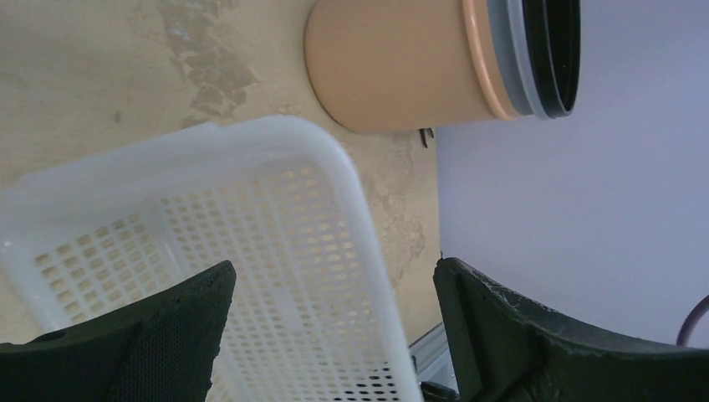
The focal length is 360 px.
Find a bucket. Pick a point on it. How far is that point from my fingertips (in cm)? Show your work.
Where the fingertips would meet: pixel (340, 265), depth ≈ 14.8 cm
Bucket: pixel (420, 63), depth ≈ 38.1 cm
Forward = object depth - fingertip depth = 38.1 - 14.8 = 23.3 cm
Right of the fingertips ≈ 7.2 cm
Down from the fingertips ≈ -17.5 cm
Straight-line distance = sqrt(forward^2 + right^2 + down^2) = sqrt(23.3^2 + 7.2^2 + (-17.5)^2) = 30.0 cm
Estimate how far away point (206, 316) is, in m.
0.114
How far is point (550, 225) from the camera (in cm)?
68.8
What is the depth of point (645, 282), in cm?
60.3
